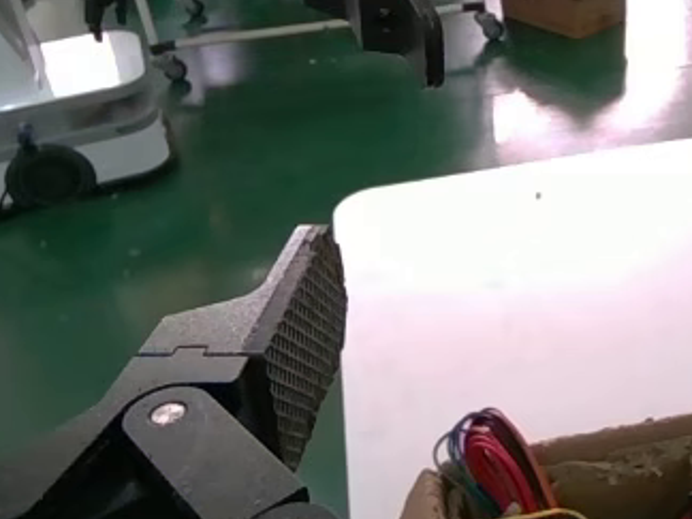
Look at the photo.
**Are the camera and pixel (272, 178) separated by more than 5000 mm? True or false?**
False.

**Work out how far pixel (75, 458) is from the camera's viewpoint.**
Pixel (75, 458) sits about 105 mm away.

**Estimate the distance from the camera to pixel (488, 223).**
Approximately 982 mm.

**Distance, pixel (488, 223) to pixel (628, 253)?**
My estimate is 158 mm.

**Is the camera more than 200 mm away from pixel (246, 347)? True or false?**
False.

